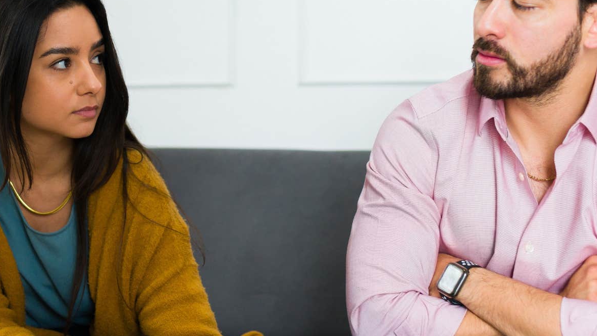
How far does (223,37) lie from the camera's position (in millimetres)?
2428

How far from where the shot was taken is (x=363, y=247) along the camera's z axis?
1.44 metres

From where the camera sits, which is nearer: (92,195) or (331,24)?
(92,195)

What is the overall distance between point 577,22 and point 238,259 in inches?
39.3

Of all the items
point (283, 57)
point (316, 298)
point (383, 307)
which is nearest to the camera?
point (383, 307)

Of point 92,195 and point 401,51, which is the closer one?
point 92,195

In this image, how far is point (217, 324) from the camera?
2.07 m

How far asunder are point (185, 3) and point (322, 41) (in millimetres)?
437

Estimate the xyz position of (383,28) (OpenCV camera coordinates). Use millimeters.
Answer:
(240, -396, 2321)

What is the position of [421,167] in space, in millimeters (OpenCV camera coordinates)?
(226, -1, 1504)

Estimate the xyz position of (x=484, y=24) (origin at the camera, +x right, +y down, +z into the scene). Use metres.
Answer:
(0.34, -0.26, 1.48)

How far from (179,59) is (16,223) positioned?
1047 mm

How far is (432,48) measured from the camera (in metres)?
2.30

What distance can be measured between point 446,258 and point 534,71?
374mm

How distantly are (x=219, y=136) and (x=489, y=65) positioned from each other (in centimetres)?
114

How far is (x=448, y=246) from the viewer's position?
1.52 m

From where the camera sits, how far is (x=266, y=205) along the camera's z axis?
2079mm

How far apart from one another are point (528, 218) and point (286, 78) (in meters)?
1.09

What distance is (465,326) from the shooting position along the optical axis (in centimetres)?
133

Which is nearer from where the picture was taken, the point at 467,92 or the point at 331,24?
the point at 467,92

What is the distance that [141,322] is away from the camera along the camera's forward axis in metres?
1.52

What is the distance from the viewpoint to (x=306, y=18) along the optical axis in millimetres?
2359

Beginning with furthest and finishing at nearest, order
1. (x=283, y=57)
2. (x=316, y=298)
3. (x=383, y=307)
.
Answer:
(x=283, y=57) → (x=316, y=298) → (x=383, y=307)
